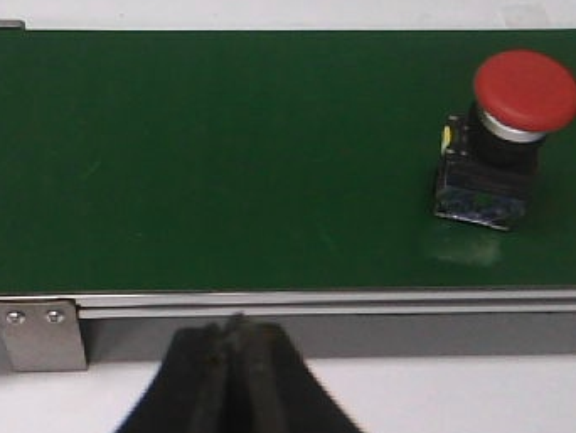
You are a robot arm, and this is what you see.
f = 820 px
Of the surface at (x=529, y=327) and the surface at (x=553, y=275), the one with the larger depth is the surface at (x=529, y=327).
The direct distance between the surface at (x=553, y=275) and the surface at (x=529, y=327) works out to 7 centimeters.
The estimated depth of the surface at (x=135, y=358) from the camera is 39 centimeters.
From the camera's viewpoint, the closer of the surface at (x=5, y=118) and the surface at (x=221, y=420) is the surface at (x=221, y=420).
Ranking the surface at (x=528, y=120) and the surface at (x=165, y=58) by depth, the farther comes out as the surface at (x=165, y=58).
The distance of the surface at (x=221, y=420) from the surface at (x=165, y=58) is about 33 centimeters.
